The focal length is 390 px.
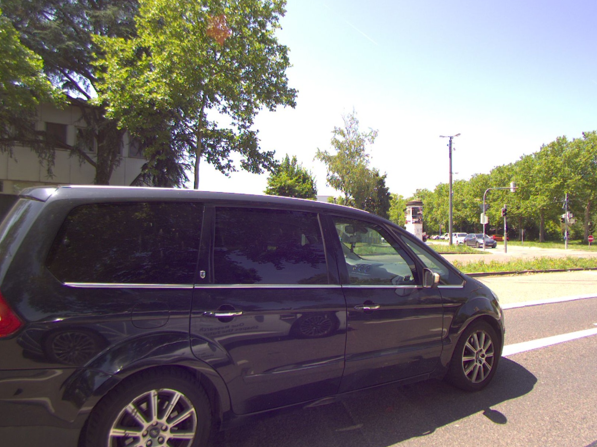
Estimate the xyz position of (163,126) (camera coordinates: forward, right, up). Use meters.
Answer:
(20.61, -7.05, 4.88)

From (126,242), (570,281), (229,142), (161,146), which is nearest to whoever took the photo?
(126,242)

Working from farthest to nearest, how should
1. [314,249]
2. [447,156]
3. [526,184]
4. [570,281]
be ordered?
1. [526,184]
2. [447,156]
3. [570,281]
4. [314,249]

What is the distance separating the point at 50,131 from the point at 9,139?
3963 millimetres

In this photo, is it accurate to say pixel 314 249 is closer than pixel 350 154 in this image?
Yes

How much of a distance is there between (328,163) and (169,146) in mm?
20830

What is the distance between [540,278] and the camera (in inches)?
445

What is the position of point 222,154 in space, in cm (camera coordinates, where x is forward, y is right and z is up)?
(1868, -364, 316)

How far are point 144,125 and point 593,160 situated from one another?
201ft

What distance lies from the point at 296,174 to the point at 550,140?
48090 mm

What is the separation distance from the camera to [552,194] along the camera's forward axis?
200 feet

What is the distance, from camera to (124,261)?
2153 mm

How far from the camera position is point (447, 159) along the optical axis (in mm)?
38135

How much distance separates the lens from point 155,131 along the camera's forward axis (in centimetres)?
1743

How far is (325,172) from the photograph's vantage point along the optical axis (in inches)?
1623

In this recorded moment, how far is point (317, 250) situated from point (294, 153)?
31.4 m

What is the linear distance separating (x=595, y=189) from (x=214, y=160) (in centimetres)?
5631

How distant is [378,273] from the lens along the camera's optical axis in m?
3.06

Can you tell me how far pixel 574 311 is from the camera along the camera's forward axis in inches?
274

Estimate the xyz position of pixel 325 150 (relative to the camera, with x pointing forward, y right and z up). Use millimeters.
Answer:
(41216, 2901, 7475)

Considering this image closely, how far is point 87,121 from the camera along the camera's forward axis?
20591 millimetres

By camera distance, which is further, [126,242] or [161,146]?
[161,146]

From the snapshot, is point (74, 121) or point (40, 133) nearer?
point (40, 133)
